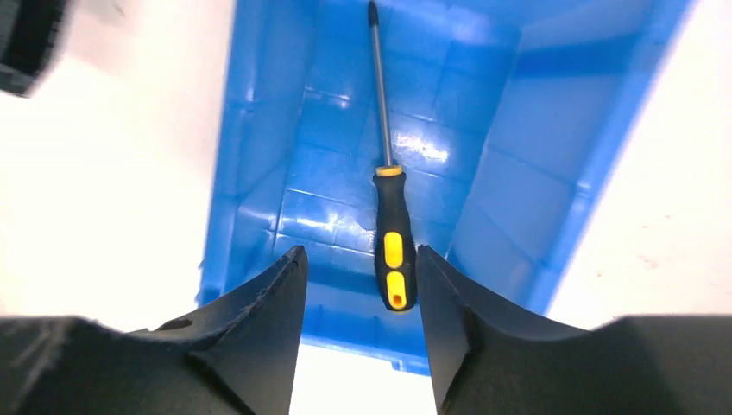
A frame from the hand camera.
As seen in the photo, which lies farther from the camera: the screwdriver near <393, 251> or the bin floor near <526, 156>?
Answer:
the screwdriver
20 centimetres: is the spot at <664, 134> farther than that from the camera? (yes/no)
Answer:
yes
From this vantage point, how far off is the spot at <47, 170>? Roughly is fine.
Answer:
25 centimetres
More than 20 centimetres between the camera and the spot at <372, 186>? (yes/no)
Answer:
yes
Tell me how far into the scene the spot at <506, 67> sits, measured from the camera. Roughly is fine.
Answer:
23 centimetres
Work out whether the spot at <160, 239> or the spot at <512, 204> is the more distant one.
Answer:
the spot at <160, 239>
Calculate the distance from the spot at <506, 67> to the bin floor near <526, 156>. Roughly is fine.
Answer:
7 centimetres
